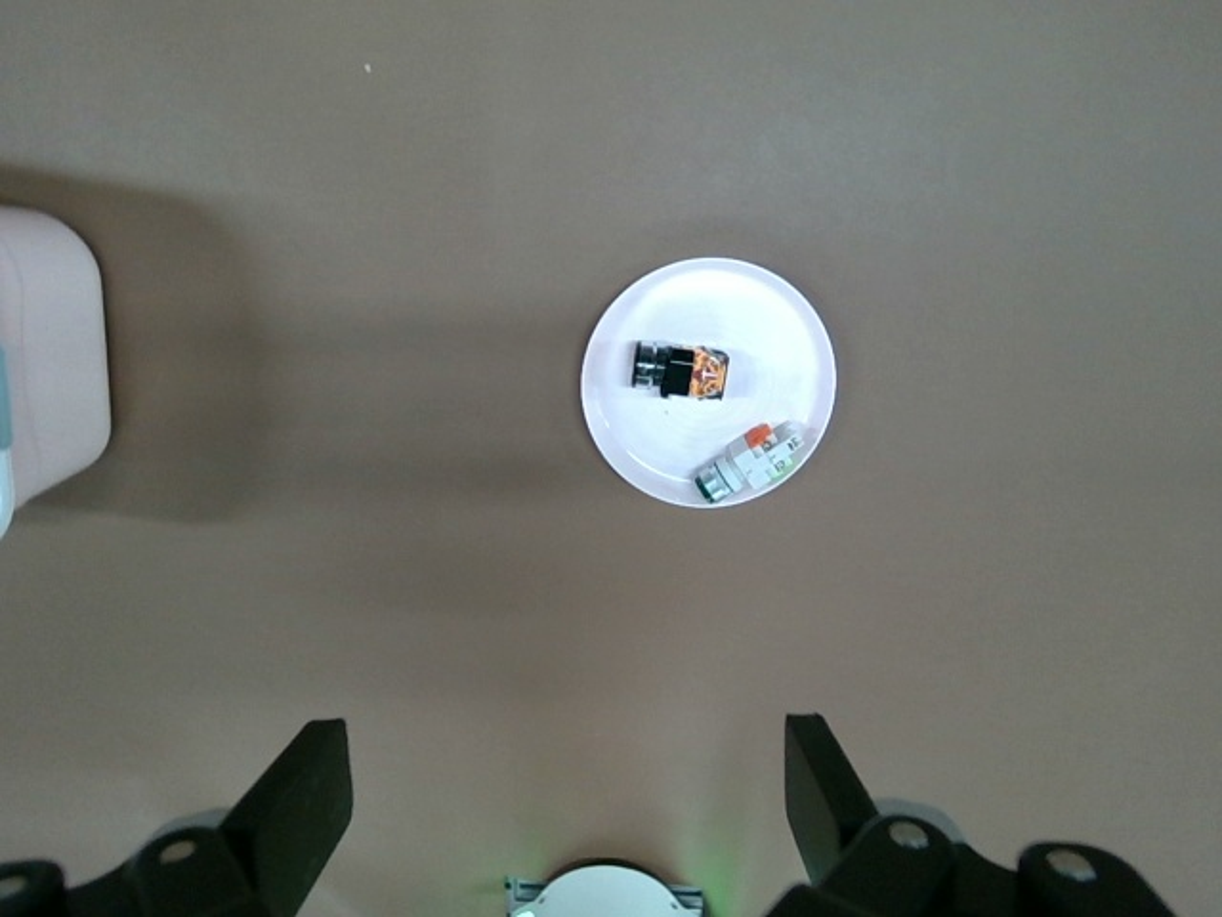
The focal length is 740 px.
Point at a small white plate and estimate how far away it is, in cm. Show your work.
Pixel: (722, 304)
Edges: (581, 383), (835, 383)
Size in pixels = 835 - 581 = 254 px
Real size ≈ 18.6 cm
Depth = focal length * real size / size in pixels = 740 * 18.6 / 254 = 54.2 cm
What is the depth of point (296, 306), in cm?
54.9
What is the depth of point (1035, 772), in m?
0.644
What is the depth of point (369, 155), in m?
0.516
